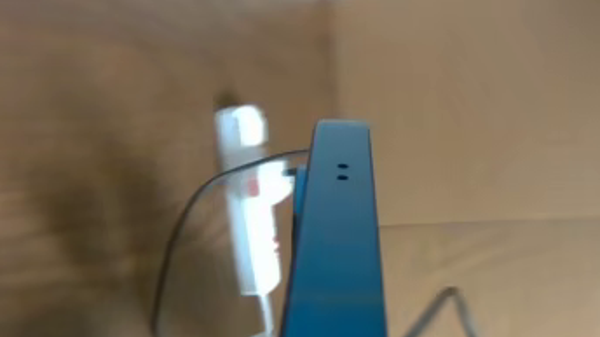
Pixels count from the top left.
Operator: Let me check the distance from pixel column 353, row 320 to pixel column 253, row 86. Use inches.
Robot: Approximately 25.7 in
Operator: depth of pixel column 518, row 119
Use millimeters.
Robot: Approximately 896 mm
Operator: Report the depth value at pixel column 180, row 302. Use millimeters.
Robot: Approximately 523 mm
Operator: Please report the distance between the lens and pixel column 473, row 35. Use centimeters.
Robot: Approximately 92.2 cm
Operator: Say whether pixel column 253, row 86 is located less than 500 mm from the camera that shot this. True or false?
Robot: False
